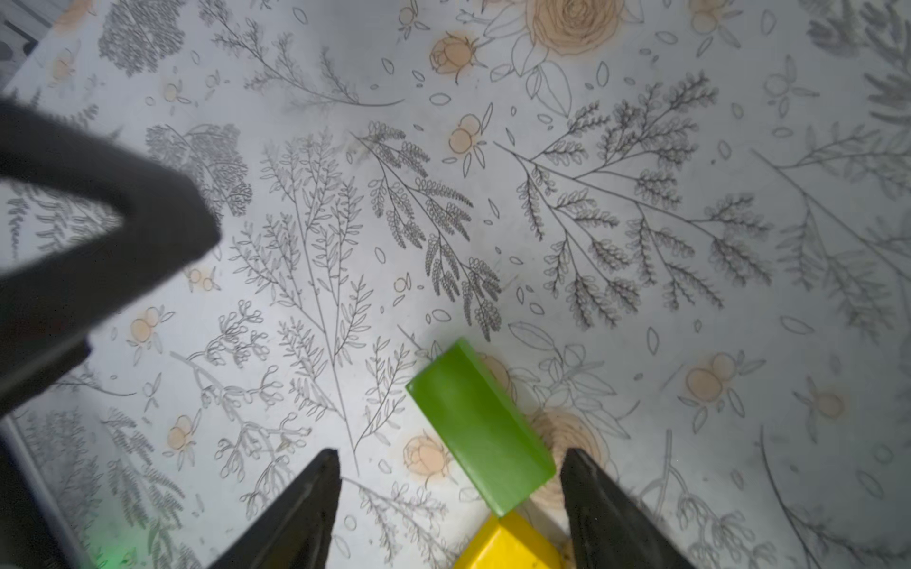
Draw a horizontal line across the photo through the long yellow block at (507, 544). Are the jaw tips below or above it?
In the photo, the jaw tips are above the long yellow block at (507, 544).
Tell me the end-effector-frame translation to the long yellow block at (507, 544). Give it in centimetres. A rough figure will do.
Go 2 centimetres to the right, 5 centimetres down and 1 centimetre forward.
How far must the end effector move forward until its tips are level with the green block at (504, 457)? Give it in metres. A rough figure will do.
I'd say 0.02 metres.
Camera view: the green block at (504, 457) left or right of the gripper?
Right, that's it.
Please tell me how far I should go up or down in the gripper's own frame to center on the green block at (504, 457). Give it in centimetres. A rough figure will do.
The up/down offset of the green block at (504, 457) from the tool axis, in the tool frame, is 2 centimetres down.
